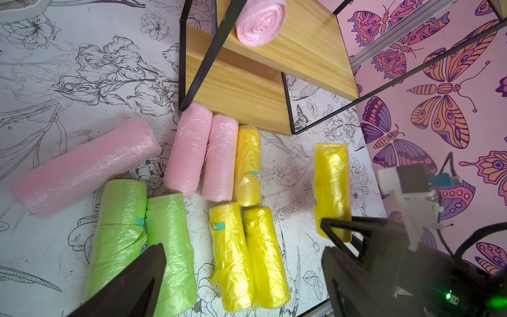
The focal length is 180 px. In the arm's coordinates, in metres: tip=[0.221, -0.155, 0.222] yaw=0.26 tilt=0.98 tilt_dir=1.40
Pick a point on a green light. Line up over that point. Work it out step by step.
Green light: pixel (449, 296)
Where the gripper would land: (176, 242)
Gap right in the image ≈ 0.222 m
Gap up in the image ≈ -0.044 m
Image right, in the arm's axes = (cos(yaw), sin(yaw)) = (cos(0.26), sin(0.26)) = (0.966, 0.257)
Image up, in the arm's axes = (-sin(yaw), cos(yaw)) = (-0.257, 0.966)
Move = gap right * image right + gap up * image up = 0.222 * (0.966, 0.257) + (-0.044) * (-0.257, 0.966) = (0.226, 0.015) m
Goal = tip + move = (0.221, -0.155) + (0.226, 0.015) = (0.447, -0.140) m
Distance to move = sqrt(0.226^2 + 0.015^2) = 0.226 m
Already lined up (within 0.02 m)? 0.226 >= 0.02, so no
